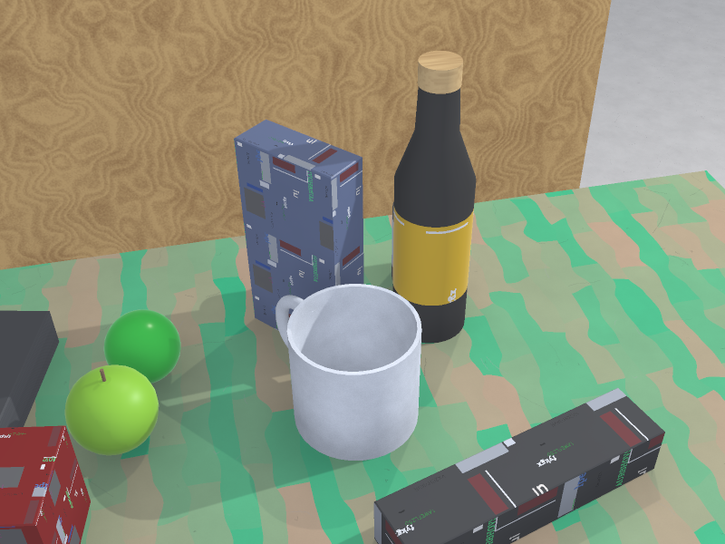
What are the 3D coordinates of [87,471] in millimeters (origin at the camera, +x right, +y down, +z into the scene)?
(-191, 139, 615)

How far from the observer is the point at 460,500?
0.545 meters

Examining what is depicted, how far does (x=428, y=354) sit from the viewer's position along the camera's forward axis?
27.64 inches

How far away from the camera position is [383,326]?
0.652m

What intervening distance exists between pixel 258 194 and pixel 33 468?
0.797 ft

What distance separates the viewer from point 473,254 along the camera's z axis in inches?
31.57

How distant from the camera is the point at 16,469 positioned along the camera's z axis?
1.706ft

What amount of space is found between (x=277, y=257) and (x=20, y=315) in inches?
8.20

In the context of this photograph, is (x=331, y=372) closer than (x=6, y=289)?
Yes

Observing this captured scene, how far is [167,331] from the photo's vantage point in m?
0.658

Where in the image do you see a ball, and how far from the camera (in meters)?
(143, 344), 0.644 meters

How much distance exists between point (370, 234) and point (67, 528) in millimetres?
391

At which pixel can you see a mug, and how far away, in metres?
(352, 344), 0.671 metres

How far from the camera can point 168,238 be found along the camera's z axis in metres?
1.143

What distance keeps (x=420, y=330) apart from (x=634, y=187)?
38.9 cm

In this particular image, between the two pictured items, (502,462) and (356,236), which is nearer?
(502,462)

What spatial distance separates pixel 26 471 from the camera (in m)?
0.519

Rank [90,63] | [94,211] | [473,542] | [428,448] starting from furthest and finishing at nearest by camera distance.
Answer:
[94,211] → [90,63] → [428,448] → [473,542]

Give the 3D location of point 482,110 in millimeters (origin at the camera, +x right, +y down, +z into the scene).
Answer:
(154, -207, 1130)
